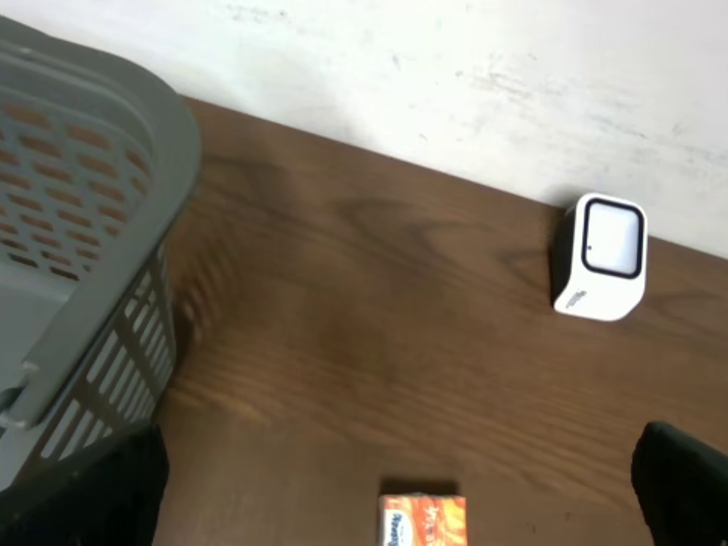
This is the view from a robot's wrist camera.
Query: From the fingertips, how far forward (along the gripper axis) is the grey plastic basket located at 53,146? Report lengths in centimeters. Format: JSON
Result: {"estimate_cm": 26.9}
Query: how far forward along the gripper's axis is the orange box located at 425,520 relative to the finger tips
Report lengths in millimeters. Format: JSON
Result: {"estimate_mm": 203}
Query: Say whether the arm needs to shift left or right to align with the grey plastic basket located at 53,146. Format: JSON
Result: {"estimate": "left"}
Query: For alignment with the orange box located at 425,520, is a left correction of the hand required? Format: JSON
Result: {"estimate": false}
